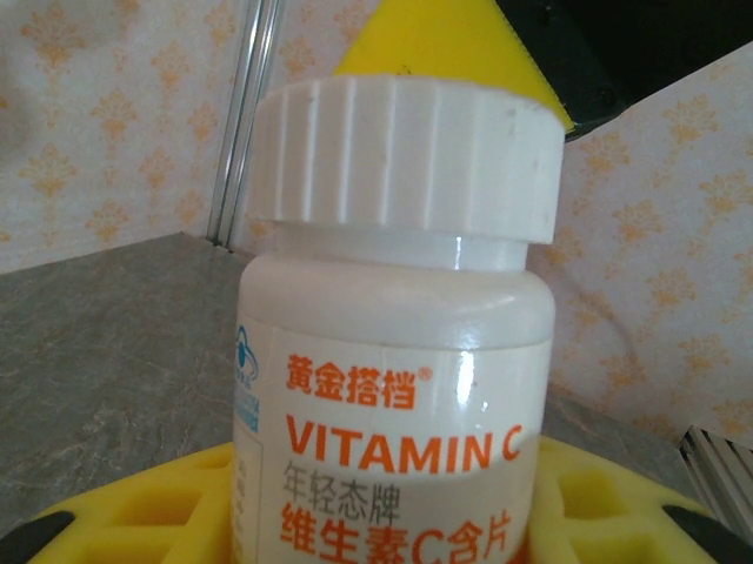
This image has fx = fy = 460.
Along the camera's viewing axis, the bottle is 5 cm out.
The overall length of the white ribbed cap works out to 4 cm.
In camera coordinates, the white ribbed cap has a depth of 5 cm.
